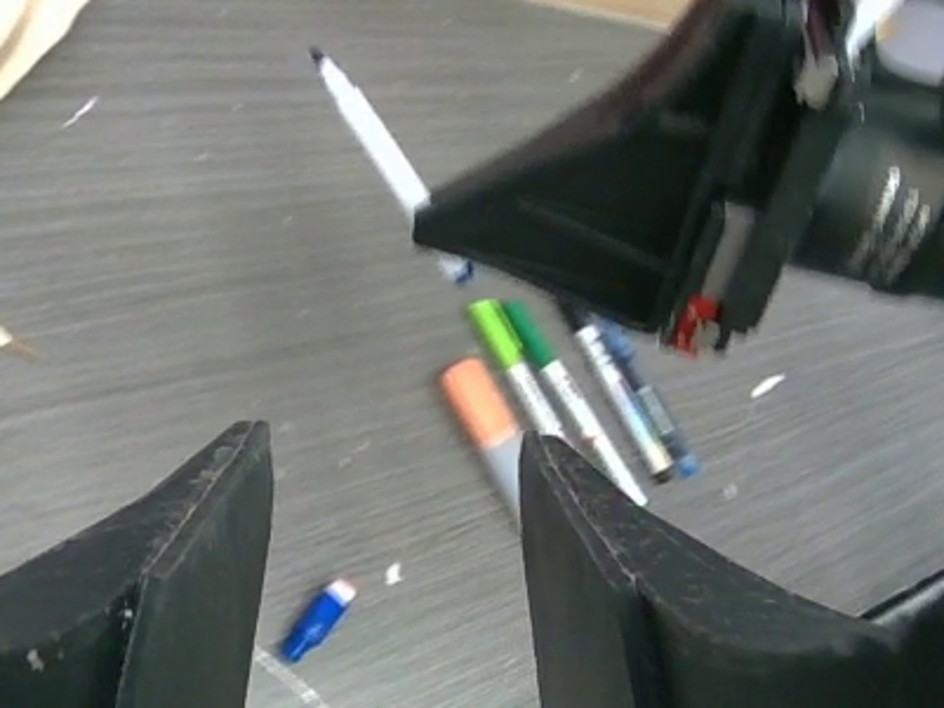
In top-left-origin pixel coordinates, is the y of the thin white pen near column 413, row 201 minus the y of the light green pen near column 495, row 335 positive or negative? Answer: negative
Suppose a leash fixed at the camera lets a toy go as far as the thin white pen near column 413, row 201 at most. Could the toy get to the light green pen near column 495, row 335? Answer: no
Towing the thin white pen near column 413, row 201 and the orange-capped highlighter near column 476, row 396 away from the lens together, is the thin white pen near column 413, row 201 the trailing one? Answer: yes
